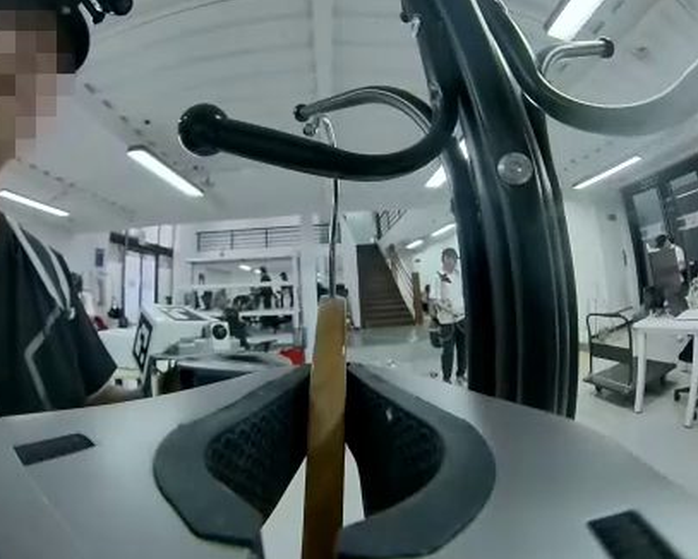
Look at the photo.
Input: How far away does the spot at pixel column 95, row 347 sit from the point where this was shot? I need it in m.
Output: It's about 0.290 m away.
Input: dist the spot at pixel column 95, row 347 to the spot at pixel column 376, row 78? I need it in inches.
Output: Best guess: 88.7 in.
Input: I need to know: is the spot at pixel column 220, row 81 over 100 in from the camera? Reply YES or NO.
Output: NO
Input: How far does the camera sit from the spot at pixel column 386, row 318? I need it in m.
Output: It's roughly 5.384 m from the lens.
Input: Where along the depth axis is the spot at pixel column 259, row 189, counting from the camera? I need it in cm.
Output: Roughly 373.1 cm from the viewpoint.
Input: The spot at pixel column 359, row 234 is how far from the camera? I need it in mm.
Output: The camera is 5200 mm from the spot at pixel column 359, row 234.
